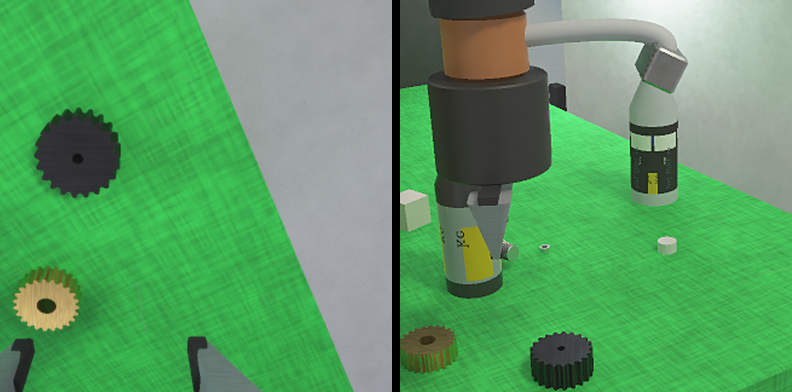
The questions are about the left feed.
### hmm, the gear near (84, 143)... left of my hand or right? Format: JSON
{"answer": "left"}

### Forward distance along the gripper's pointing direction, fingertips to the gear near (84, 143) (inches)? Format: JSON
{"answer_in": 4.1}

